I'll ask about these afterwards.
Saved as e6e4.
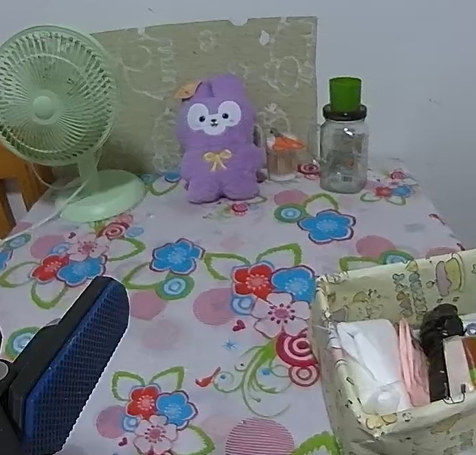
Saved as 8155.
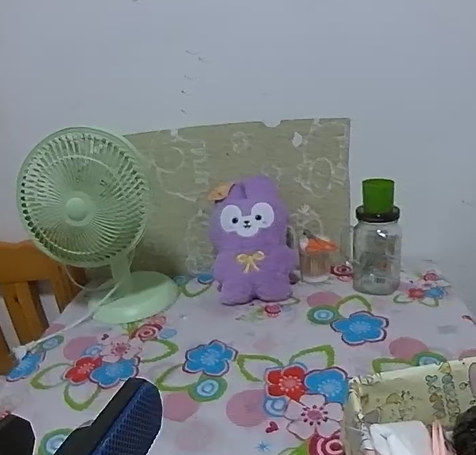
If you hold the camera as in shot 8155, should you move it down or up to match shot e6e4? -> down
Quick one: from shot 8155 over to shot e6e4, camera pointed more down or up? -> down
